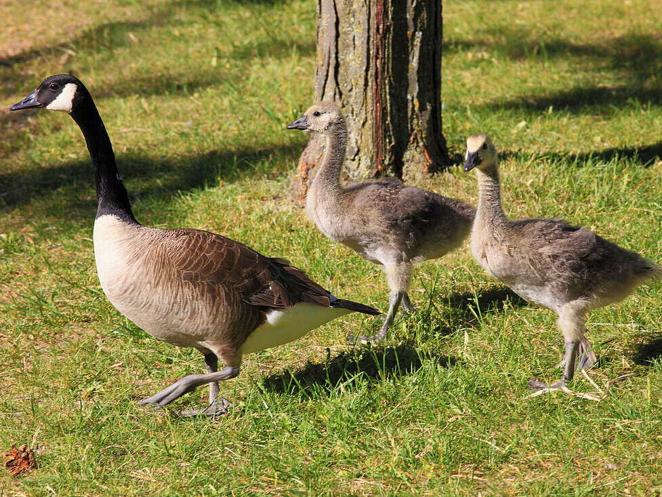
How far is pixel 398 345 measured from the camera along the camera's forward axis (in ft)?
31.9

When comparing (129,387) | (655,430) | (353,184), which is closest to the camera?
(655,430)

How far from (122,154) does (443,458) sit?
31.7 feet

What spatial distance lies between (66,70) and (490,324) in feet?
40.2

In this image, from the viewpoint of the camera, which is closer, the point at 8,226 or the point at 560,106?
the point at 8,226

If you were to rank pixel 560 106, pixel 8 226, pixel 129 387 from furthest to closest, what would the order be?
1. pixel 560 106
2. pixel 8 226
3. pixel 129 387

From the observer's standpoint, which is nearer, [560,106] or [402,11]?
[402,11]

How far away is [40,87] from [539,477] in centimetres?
431

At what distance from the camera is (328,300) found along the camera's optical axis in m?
8.59

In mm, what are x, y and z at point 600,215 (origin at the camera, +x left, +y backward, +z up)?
(-2629, -12227, 324)

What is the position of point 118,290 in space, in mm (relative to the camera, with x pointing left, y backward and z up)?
(1335, -7906, -264)

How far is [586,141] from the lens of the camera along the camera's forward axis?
1510 cm

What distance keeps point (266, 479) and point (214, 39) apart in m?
15.1

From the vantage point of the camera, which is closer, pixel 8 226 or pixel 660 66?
pixel 8 226

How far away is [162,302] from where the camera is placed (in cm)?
782

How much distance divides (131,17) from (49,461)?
17.1m

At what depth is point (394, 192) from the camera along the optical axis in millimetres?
10084

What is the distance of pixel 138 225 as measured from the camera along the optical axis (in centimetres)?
871

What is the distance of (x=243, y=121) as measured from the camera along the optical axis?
16.9m

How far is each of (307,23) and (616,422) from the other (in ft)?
50.5

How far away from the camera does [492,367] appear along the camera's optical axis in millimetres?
8684

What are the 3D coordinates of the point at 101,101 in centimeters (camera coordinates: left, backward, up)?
(339, -1851, 217)

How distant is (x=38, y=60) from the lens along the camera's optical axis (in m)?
21.0
